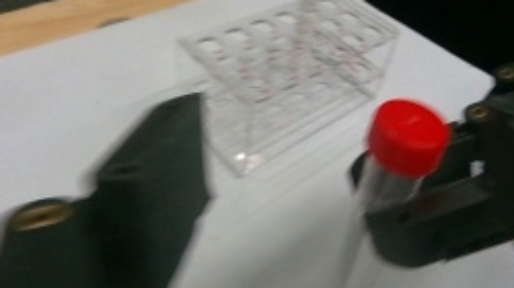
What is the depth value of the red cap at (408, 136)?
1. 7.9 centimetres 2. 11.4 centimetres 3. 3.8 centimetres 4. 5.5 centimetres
2
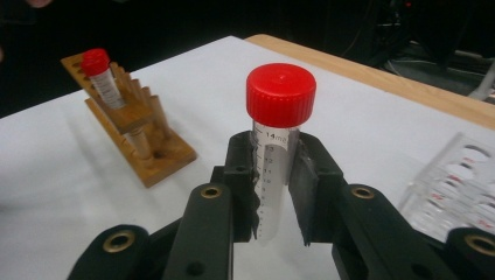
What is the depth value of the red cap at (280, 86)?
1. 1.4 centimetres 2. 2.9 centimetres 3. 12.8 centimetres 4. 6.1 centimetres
4
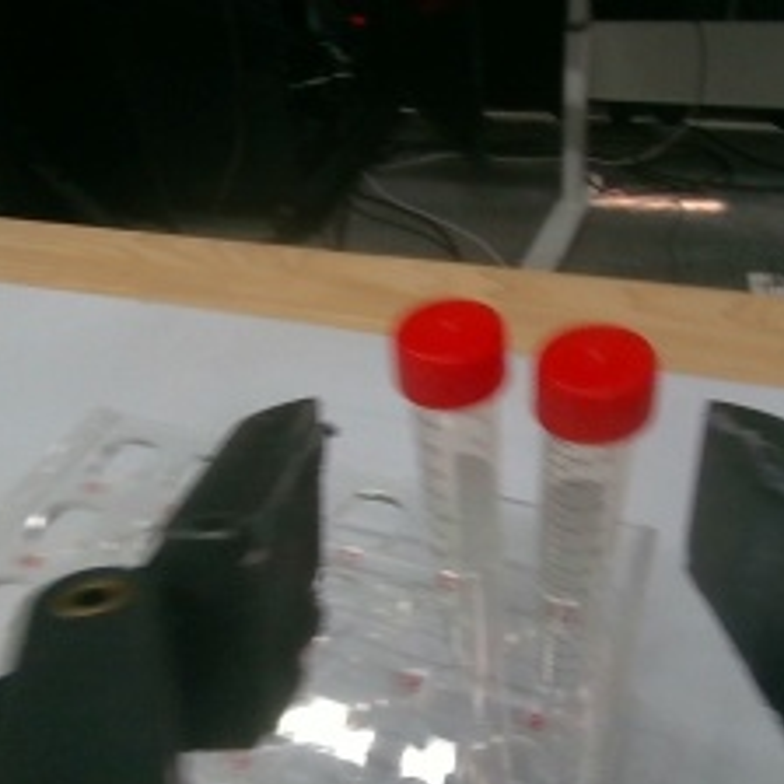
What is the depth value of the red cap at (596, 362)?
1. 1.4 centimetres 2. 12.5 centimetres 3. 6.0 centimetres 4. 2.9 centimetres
2
